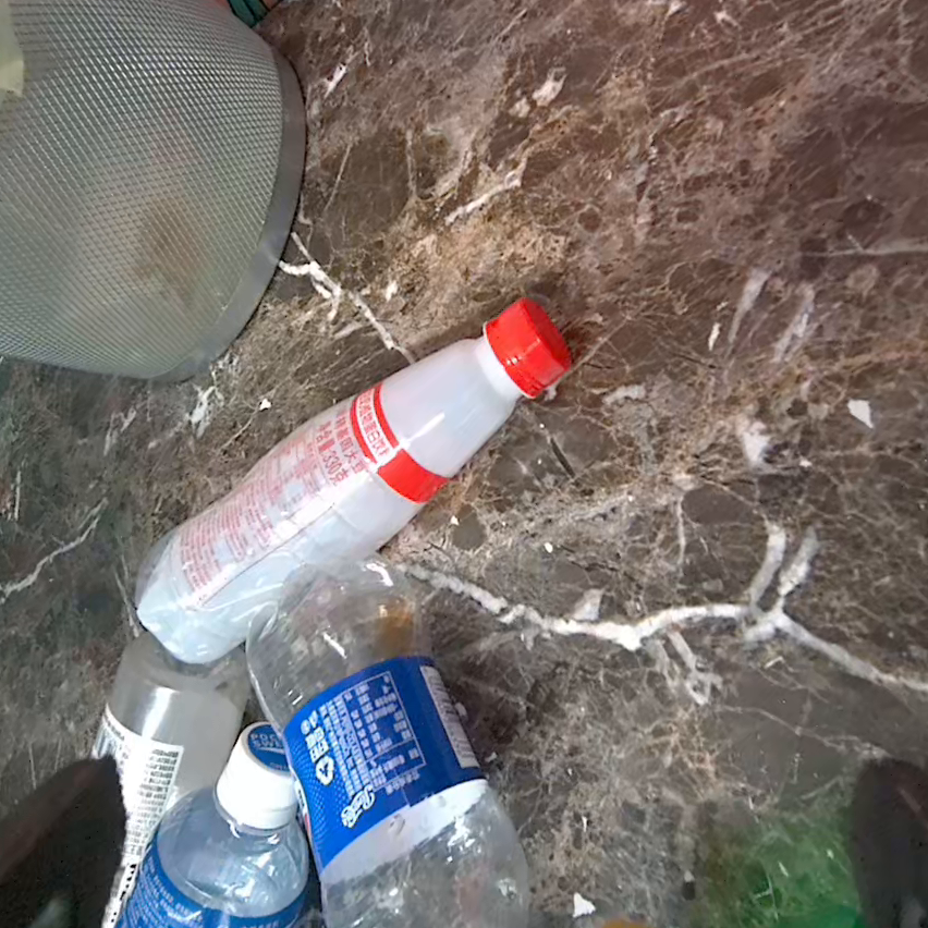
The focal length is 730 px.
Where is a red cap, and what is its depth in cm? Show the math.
Position in the image: (523, 338)
Endpoints: (504, 311), (554, 383)
Span in the image = √((554 − 504)² + (383 − 311)²) = 88 px
Real span ≈ 2.9 cm
Distance from the camera = focal length × real span ÷ span in the image = 730 × 2.9 ÷ 88 = 24.1 cm
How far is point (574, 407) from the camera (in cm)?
26.7
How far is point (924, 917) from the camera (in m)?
0.08
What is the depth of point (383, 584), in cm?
28.1
